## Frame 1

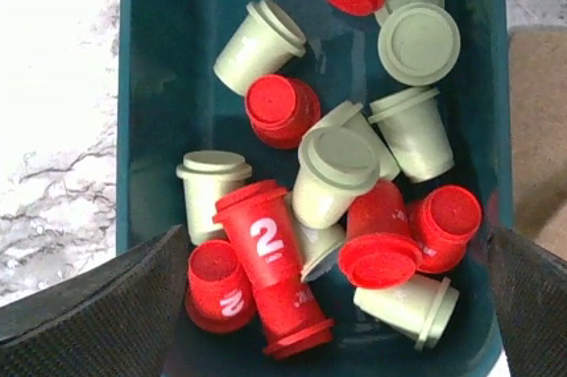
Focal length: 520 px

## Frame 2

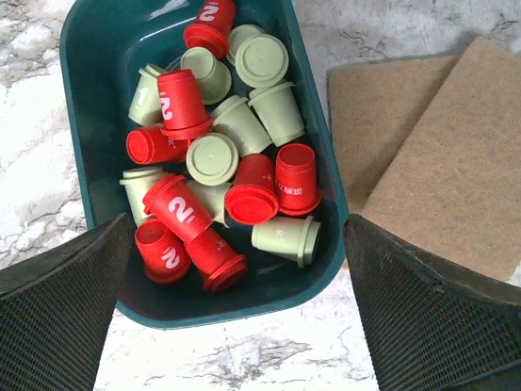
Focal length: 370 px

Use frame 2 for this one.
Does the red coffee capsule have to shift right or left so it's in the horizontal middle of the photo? right
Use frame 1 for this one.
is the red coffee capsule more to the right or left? right
